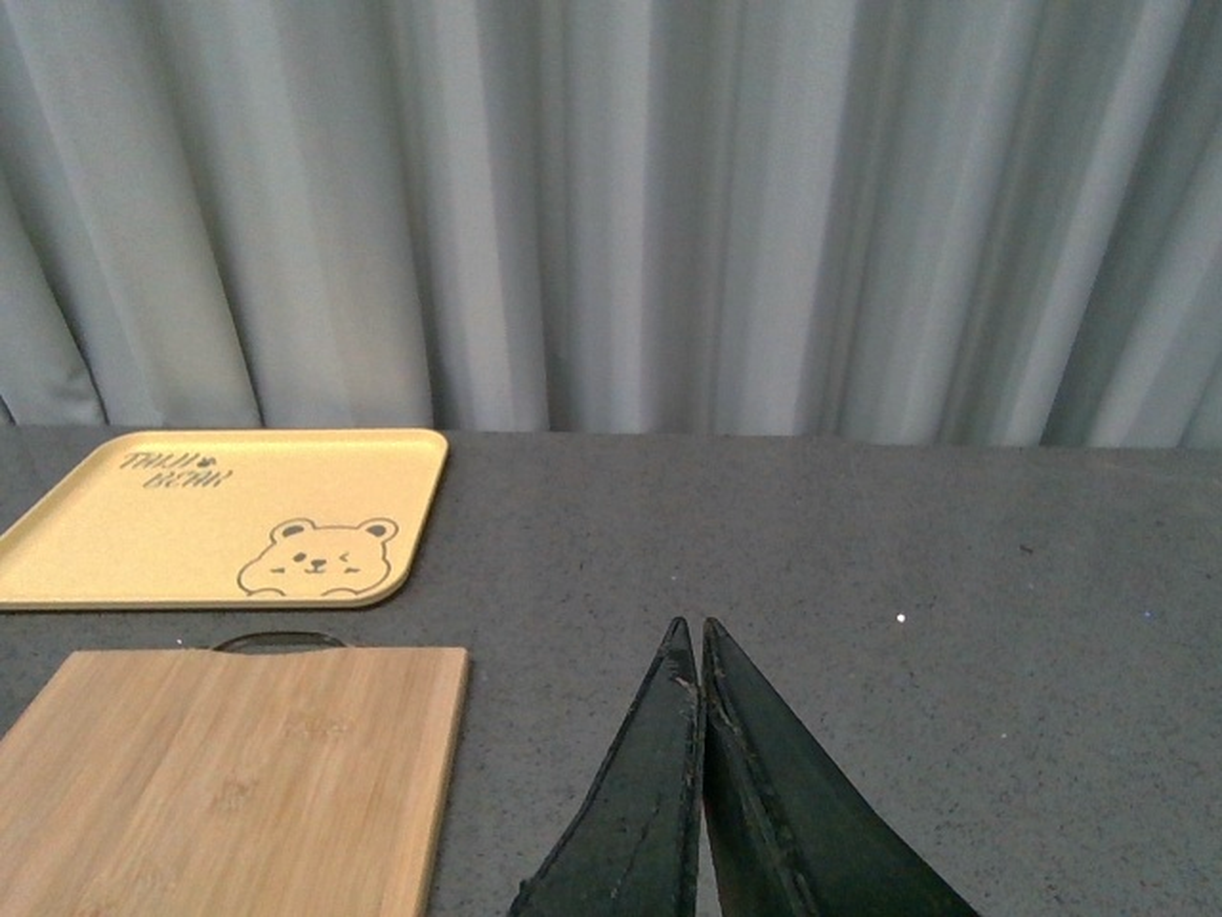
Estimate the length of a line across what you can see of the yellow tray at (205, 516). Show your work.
Real size ≈ 31.5 cm
Edges: (19, 521), (425, 517)
Apparent size = √((425 − 19)² + (521 − 517)²) = 406 px
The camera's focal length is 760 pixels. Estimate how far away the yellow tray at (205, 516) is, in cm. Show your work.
Distance from the camera = focal length × real size / apparent size = 760 × 31.5 / 406 = 59.0 cm
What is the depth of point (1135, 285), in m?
0.647
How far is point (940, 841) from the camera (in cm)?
36.5
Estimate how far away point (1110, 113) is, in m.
0.565
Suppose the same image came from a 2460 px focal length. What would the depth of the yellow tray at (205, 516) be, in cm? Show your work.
Distance from the camera = focal length × real size / apparent size = 2460 × 31.5 / 406 = 190.9 cm
